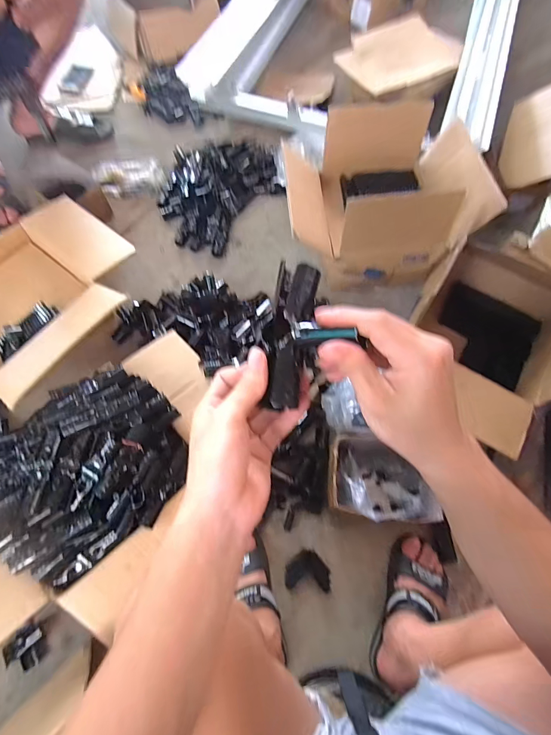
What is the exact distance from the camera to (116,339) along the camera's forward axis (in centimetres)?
86.9

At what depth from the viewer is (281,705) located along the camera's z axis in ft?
1.21

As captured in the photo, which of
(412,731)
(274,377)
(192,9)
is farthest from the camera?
(192,9)

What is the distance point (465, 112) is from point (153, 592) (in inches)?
52.16

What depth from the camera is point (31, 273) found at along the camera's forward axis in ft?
2.79

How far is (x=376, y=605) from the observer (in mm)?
671

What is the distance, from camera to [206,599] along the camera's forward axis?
236 millimetres

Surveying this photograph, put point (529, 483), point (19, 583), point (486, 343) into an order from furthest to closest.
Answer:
point (486, 343) → point (529, 483) → point (19, 583)

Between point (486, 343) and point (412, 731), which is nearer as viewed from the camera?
point (412, 731)

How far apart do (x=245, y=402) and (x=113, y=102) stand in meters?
1.52

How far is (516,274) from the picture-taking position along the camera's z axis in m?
0.89

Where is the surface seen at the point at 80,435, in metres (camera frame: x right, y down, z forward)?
(-0.323, 0.114, 0.573)

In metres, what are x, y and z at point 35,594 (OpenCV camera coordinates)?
(-0.381, 0.361, 0.539)

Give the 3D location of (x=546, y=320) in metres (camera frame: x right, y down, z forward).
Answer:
(0.662, -0.113, 0.884)

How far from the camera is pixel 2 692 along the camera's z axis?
0.59 meters

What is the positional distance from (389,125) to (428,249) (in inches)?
18.76

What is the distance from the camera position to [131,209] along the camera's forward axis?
3.560 ft

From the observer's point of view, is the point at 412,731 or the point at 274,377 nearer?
the point at 274,377

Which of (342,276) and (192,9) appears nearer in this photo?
(342,276)

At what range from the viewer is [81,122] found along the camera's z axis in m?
1.21

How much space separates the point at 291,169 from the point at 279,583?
91.0cm

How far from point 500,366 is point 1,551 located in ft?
3.54

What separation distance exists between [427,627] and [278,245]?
941 mm
